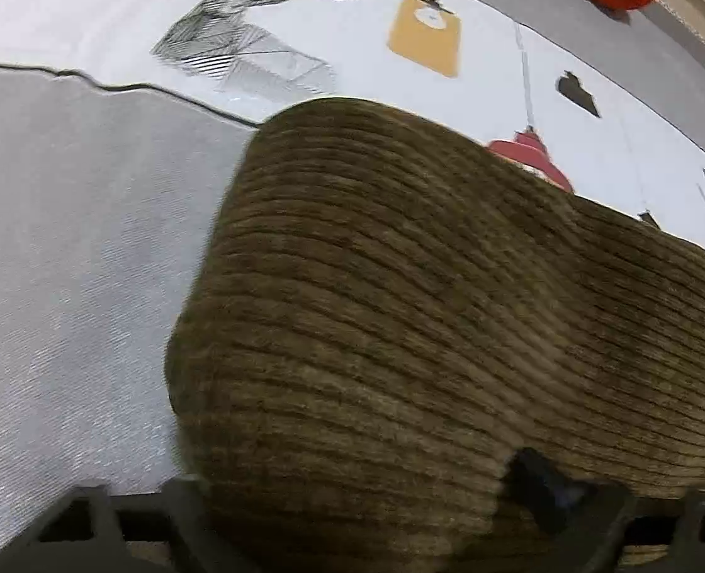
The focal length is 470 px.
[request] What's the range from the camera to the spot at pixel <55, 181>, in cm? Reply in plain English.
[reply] From the lens, the spot at pixel <55, 181> is about 19.5 cm away.
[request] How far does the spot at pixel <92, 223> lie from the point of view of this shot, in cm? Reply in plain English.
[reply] In camera coordinates, the spot at pixel <92, 223> has a depth of 19.3 cm.
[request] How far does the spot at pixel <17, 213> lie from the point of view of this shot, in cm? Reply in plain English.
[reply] Looking through the camera, the spot at pixel <17, 213> is about 18.2 cm away.
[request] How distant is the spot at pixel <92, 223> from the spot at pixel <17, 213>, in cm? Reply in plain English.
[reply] The estimated distance from the spot at pixel <92, 223> to the spot at pixel <17, 213> is 4.3 cm.
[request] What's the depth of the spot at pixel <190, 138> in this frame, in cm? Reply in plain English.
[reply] From the viewpoint of this photo, the spot at pixel <190, 138> is 23.1 cm away.
